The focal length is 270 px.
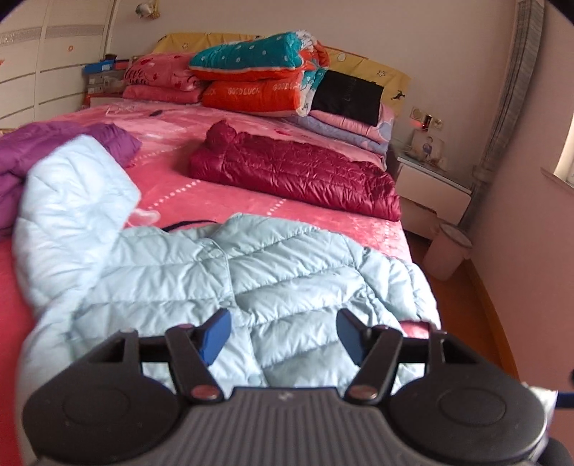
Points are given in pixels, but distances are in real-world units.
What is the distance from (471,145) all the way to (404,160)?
72.5cm

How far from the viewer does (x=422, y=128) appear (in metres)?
1.530

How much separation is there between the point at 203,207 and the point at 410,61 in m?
1.780

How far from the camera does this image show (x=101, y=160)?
0.273 metres

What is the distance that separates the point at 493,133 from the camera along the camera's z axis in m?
1.159

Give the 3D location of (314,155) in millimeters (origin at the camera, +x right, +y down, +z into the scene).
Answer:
(75, -243, 627)

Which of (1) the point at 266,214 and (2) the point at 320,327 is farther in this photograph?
(1) the point at 266,214

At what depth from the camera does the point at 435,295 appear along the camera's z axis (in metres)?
1.170

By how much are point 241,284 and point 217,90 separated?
1379mm

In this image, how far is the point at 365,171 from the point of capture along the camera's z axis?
654 millimetres

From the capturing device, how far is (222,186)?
20.52 inches

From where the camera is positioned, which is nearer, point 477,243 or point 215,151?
point 215,151

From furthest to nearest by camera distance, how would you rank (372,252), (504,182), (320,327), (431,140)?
1. (431,140)
2. (504,182)
3. (372,252)
4. (320,327)

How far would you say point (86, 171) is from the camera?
0.245 m

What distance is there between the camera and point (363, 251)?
0.357m

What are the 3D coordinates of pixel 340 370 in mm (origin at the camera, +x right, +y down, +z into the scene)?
(51, 108, 226)

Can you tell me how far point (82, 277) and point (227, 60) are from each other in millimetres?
1347

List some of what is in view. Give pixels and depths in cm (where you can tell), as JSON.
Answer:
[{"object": "folded dark red jacket", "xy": [297, 172], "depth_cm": 54.1}, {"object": "pink bed", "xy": [222, 194], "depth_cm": 49.8}, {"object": "crumpled purple jacket", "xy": [20, 150]}, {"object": "light blue quilted jacket", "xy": [252, 272], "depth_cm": 27.6}, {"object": "bin", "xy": [446, 251], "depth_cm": 121.4}, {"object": "nightstand", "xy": [429, 186], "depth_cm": 133.5}]
